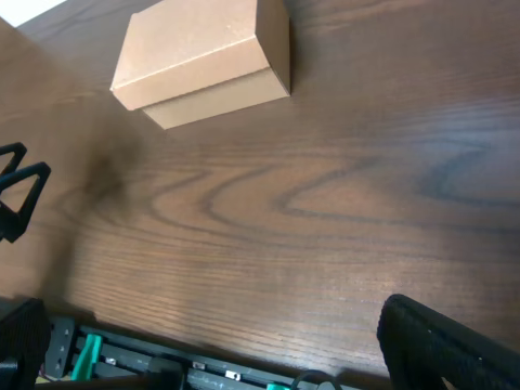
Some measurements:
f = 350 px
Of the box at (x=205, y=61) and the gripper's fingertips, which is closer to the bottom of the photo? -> the gripper's fingertips
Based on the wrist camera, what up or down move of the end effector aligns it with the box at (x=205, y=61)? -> up 4.4cm
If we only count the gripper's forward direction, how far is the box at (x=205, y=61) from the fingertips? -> 32.2cm
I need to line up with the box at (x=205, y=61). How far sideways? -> left 0.8cm
